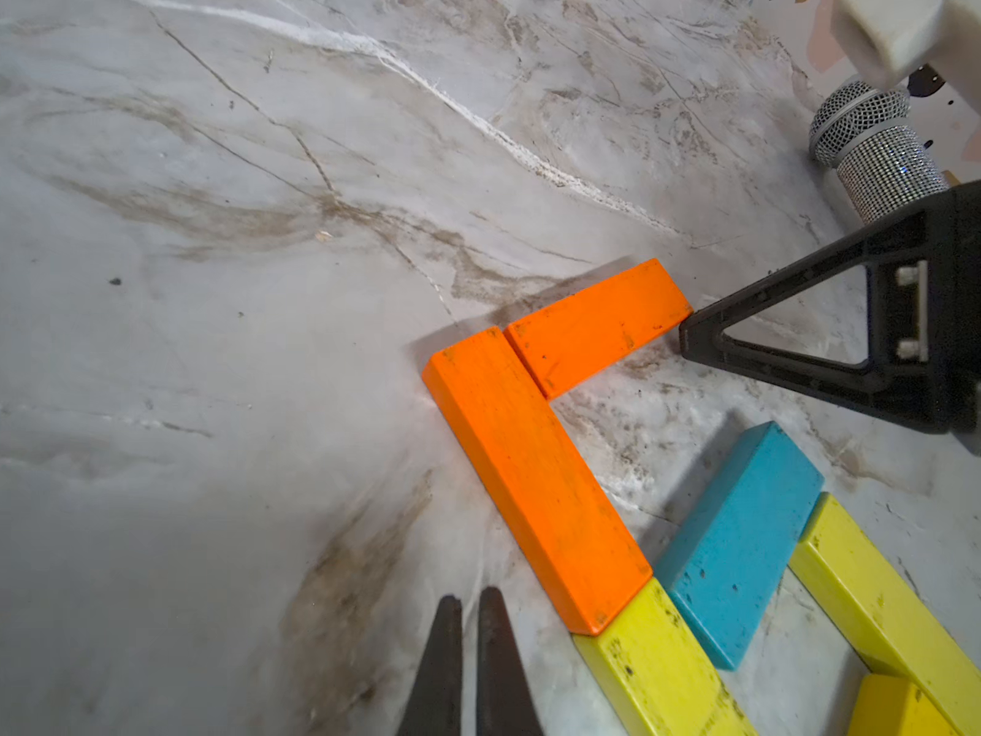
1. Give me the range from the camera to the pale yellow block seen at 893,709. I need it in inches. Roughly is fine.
Approximately 6 inches.
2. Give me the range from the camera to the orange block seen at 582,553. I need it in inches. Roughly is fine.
Approximately 5 inches.
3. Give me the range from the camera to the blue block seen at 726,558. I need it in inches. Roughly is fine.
Approximately 5 inches.
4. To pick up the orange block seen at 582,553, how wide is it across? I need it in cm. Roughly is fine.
My estimate is 3 centimeters.
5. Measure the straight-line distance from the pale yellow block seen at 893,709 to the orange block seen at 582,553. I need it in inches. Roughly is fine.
I'd say 5 inches.
